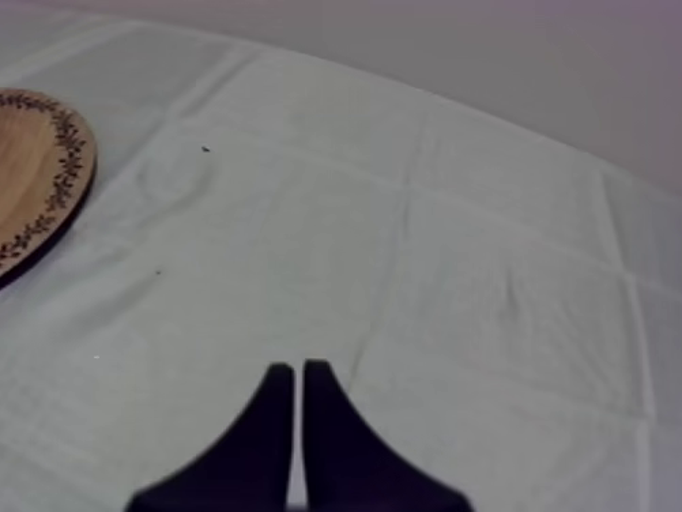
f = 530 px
deeper of the spot at (40, 117) and the spot at (200, 324) ... the spot at (40, 117)
lens-to-spot at (418, 196) distance ... 44cm
sensor-to-spot at (268, 469) distance ... 7cm
depth order the spot at (17, 194) vs the spot at (338, 61) - farther ... the spot at (338, 61)
the spot at (128, 298) camera range ... 30cm
